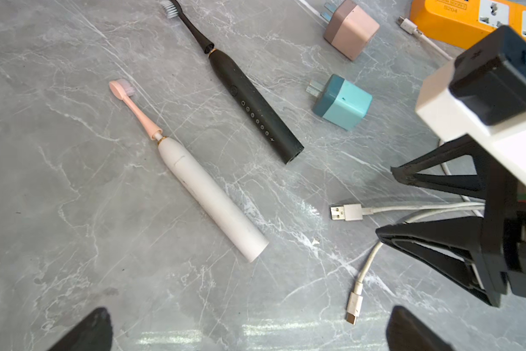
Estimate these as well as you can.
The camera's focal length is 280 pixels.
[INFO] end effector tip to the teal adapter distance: 220 mm
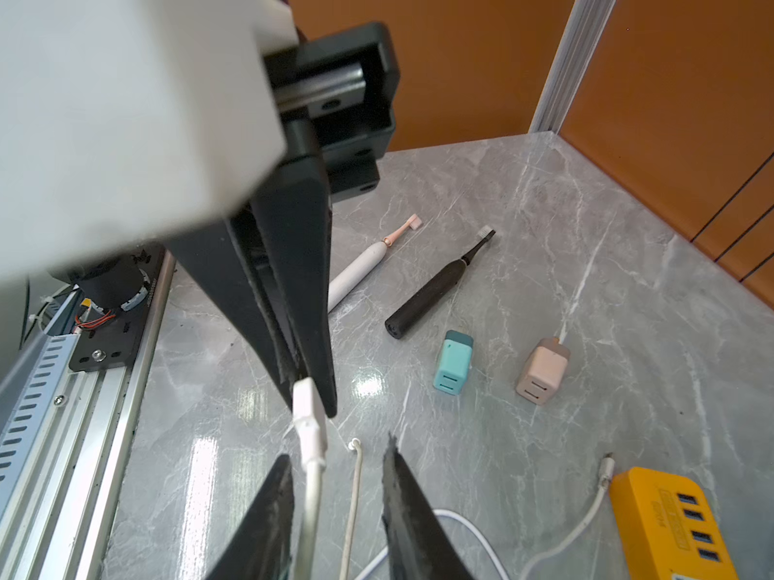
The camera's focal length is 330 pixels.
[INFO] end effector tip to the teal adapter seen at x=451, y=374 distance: 234 mm
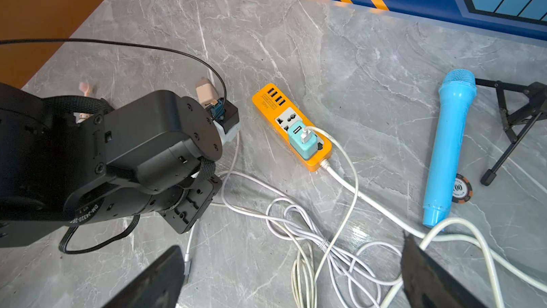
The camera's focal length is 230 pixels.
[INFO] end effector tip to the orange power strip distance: 307 mm
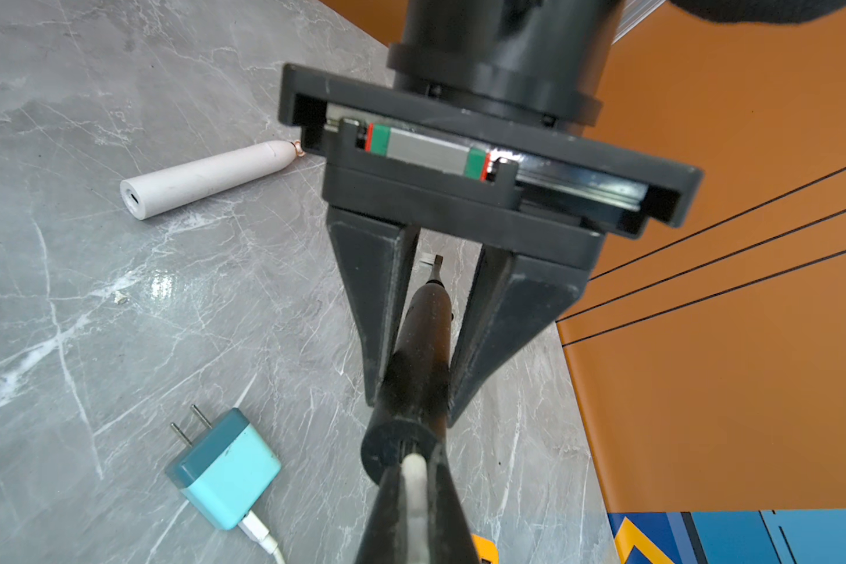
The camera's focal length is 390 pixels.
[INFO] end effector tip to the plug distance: 165 mm
